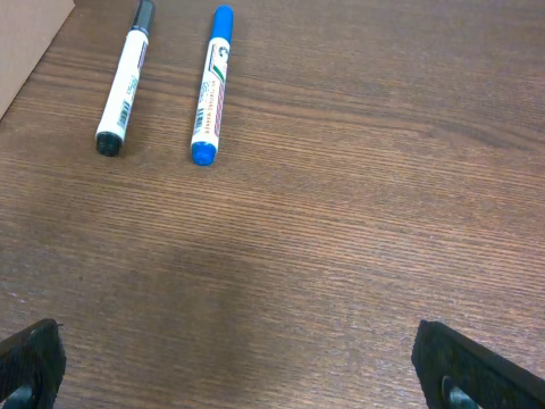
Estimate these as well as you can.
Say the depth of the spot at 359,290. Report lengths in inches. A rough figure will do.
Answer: 8
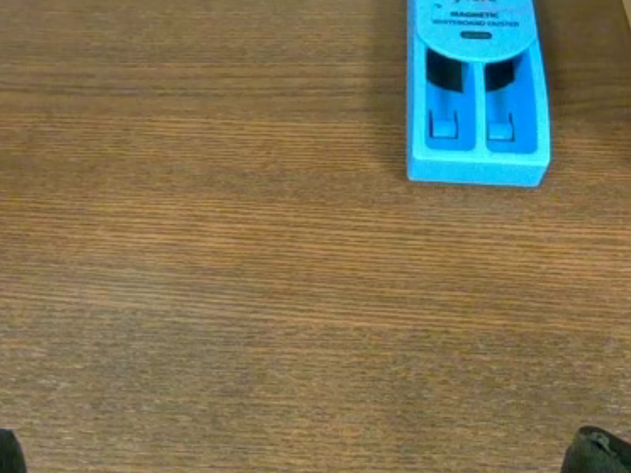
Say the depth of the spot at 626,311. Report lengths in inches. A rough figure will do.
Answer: 8
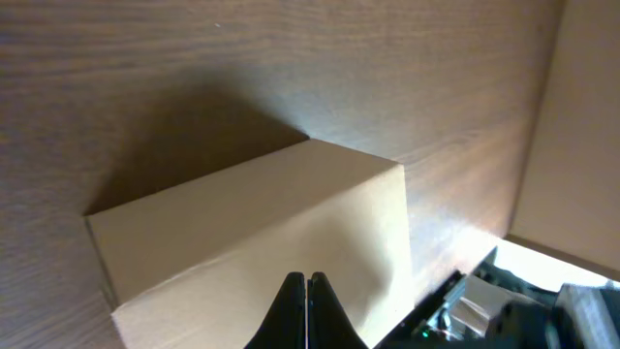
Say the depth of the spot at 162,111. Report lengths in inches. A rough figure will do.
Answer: 8
